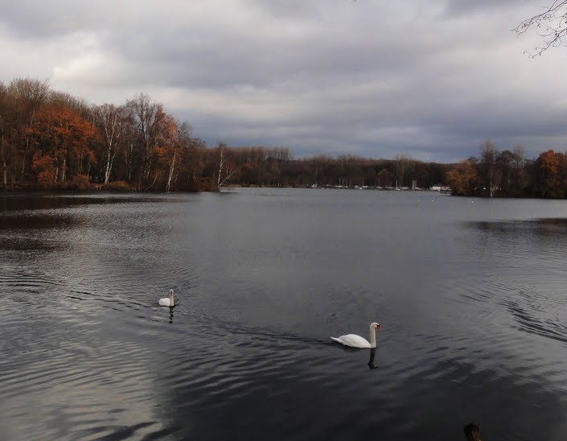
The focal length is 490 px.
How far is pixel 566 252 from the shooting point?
25.4 metres

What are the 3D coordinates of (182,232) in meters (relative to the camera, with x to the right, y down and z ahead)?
(-5.93, 0.69, 29.29)

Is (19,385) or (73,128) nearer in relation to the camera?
(19,385)

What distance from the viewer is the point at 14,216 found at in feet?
112

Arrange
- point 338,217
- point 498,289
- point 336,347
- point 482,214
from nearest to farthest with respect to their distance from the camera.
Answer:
point 336,347 < point 498,289 < point 338,217 < point 482,214

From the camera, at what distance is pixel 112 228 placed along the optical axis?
2992 cm

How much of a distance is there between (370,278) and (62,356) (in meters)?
11.0

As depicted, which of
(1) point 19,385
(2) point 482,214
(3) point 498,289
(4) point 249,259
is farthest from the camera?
(2) point 482,214

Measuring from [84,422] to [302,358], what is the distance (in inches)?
165

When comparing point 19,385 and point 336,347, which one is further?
point 336,347

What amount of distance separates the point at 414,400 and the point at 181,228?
25.0 metres

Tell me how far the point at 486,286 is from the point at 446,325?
5.64m

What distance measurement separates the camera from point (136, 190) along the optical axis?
80875 mm

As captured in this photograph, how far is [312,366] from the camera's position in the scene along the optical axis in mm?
9346

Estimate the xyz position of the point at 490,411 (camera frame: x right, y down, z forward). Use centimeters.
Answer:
(324, 299, 762)

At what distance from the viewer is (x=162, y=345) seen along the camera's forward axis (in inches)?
403

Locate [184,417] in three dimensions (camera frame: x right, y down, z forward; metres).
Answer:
(-1.42, 2.85, 7.23)

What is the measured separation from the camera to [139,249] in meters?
22.6

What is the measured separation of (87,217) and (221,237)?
1301cm

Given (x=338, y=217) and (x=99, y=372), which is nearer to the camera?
(x=99, y=372)

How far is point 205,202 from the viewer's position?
60393mm

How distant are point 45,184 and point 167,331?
2734 inches

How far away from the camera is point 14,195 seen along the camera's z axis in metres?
58.5
